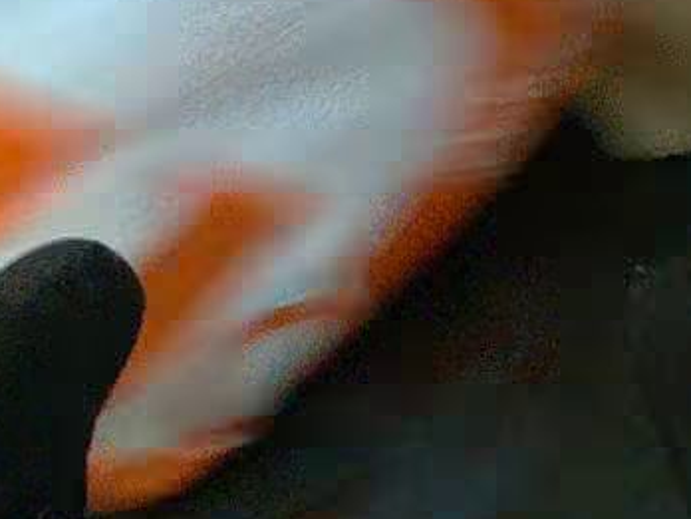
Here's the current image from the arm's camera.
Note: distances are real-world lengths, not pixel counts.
I want to know how far the spot at pixel <217, 460> is from the spot at pixel <183, 22>. Roughly is fine. -> roughly 169 millimetres
I want to know how far the spot at pixel <243, 456> is from the spot at pixel <62, 50>. Roughly is fine. -> roughly 171 millimetres
I want to know how far the spot at pixel <149, 498> is from the spot at pixel <0, 166>. Roughly is fine. -> roughly 151 millimetres
Determine whether the spot at pixel <243, 456> is located at a distance greater than 660 millimetres from the camera. Answer yes or no. -> no
How far back from the lens is the spot at pixel <62, 50>? Roughly is fine. -> roughly 164 millimetres
Estimate how far from the lens the spot at pixel <0, 166> is. Roughly is fine. -> roughly 176 millimetres
depth from camera for the spot at pixel <149, 498>
Roughly is fine. -> roughly 285 millimetres
